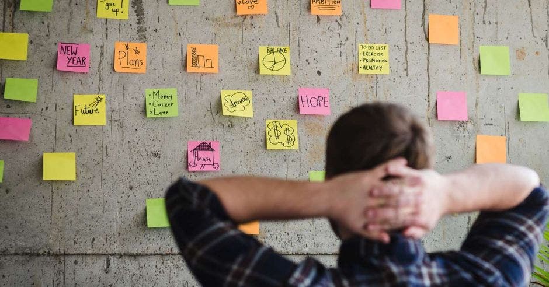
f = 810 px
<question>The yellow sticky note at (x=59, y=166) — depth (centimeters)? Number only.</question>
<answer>185.8</answer>
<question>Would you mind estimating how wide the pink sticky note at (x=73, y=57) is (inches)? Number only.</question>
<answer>3.0</answer>
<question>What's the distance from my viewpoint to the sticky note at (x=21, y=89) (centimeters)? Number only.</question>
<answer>186.3</answer>
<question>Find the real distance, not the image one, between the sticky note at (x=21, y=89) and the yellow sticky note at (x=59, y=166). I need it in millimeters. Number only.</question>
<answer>199</answer>
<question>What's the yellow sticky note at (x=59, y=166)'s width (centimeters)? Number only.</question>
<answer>7.5</answer>
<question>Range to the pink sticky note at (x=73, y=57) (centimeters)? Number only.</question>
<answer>187.9</answer>
